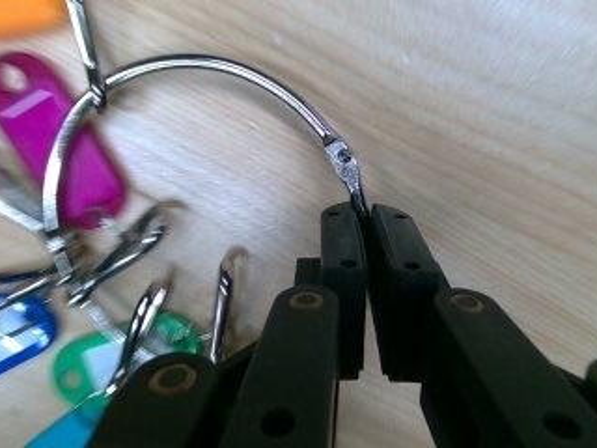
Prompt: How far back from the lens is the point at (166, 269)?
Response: It's 12.2 cm away.

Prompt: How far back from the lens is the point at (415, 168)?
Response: It's 10.8 cm away.

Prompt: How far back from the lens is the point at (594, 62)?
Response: It's 9.7 cm away.

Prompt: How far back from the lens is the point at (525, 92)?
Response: It's 10.0 cm away.

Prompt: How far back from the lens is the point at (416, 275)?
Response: It's 7.2 cm away.

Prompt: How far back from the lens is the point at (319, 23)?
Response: It's 10.0 cm away.

